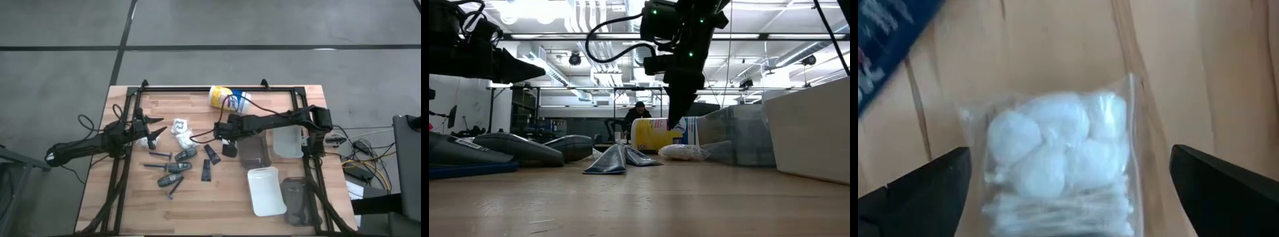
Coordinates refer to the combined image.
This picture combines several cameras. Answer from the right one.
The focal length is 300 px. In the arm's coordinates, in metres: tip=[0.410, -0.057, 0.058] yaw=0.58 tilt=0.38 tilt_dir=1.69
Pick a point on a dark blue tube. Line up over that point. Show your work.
Dark blue tube: at (869, 34)
Where the gripper would land: (1055, 147)
Offset right in the image: about -0.088 m
Offset up in the image: about 0.054 m
Image right, in the arm's axes = (cos(yaw), sin(yaw)) = (cos(0.58), sin(0.58)) = (0.836, 0.548)
Image up, in the arm's axes = (-sin(yaw), cos(yaw)) = (-0.548, 0.836)
Move = offset right * image right + offset up * image up = -0.088 * (0.836, 0.548) + 0.054 * (-0.548, 0.836) = (-0.103, -0.003) m
Target = tip + move = (0.410, -0.057) + (-0.103, -0.003) = (0.307, -0.060) m
Distance to move = sqrt((-0.103)^2 + (-0.003)^2) = 0.103 m
Lined up to begin with (within 0.02 m)? 0.103 >= 0.02, so no
